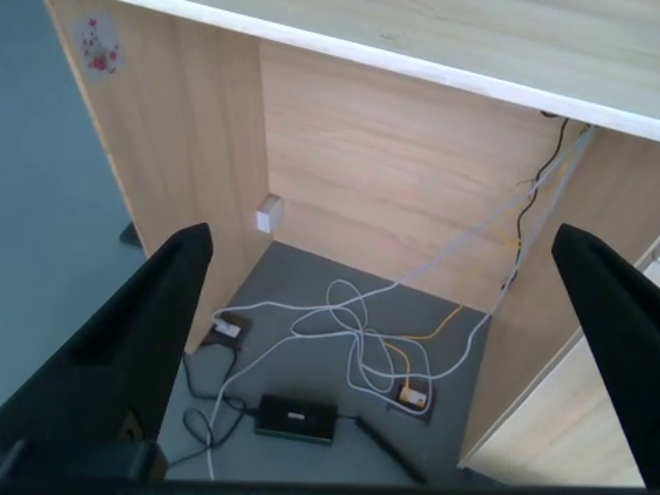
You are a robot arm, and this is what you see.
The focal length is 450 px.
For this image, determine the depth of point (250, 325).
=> Around 135 centimetres
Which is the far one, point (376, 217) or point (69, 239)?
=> Point (69, 239)
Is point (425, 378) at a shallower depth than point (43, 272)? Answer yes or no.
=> Yes
